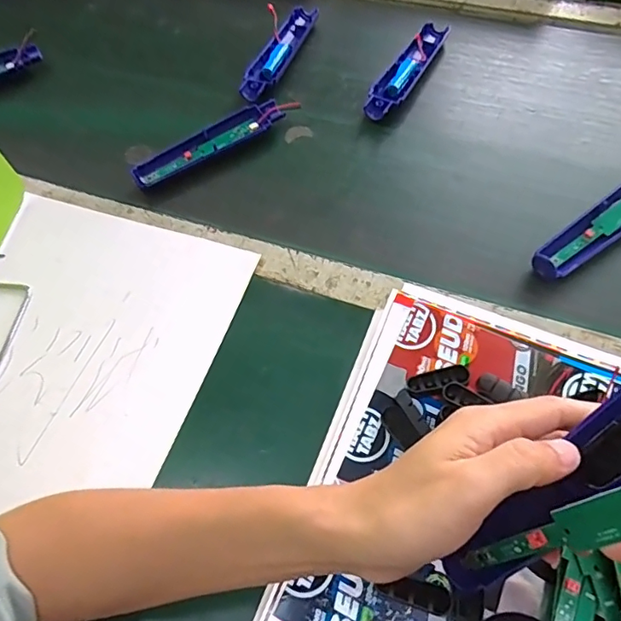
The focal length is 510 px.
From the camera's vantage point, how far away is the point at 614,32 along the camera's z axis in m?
0.597

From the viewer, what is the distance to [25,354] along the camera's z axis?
434 mm

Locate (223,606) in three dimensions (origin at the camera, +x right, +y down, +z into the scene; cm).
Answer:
(-5.9, 19.8, 34.0)

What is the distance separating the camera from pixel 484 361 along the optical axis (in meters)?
0.396

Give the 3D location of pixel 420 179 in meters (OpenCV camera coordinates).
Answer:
(0.111, -0.133, 0.516)

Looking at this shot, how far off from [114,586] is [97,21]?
27.25 inches

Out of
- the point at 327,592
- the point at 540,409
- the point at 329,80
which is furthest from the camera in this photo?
the point at 329,80

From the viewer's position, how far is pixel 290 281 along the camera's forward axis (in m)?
0.457

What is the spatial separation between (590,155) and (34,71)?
0.640 metres

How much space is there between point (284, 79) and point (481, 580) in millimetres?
538

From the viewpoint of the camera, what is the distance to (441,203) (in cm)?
50.2

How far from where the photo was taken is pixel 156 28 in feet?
2.165

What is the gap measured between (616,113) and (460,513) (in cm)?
50.5

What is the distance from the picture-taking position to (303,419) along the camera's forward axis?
396 millimetres

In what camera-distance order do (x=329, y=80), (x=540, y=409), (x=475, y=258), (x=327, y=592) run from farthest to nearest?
(x=329, y=80)
(x=475, y=258)
(x=327, y=592)
(x=540, y=409)

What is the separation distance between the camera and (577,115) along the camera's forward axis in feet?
1.781

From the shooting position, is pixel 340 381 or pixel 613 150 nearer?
pixel 340 381

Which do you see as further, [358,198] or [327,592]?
[358,198]

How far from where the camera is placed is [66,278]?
46.5 cm

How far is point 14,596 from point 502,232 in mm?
460

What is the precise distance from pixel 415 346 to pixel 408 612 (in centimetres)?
18.3

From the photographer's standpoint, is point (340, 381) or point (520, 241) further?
point (520, 241)

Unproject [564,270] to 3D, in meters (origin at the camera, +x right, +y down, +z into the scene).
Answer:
(0.220, -0.034, 0.440)
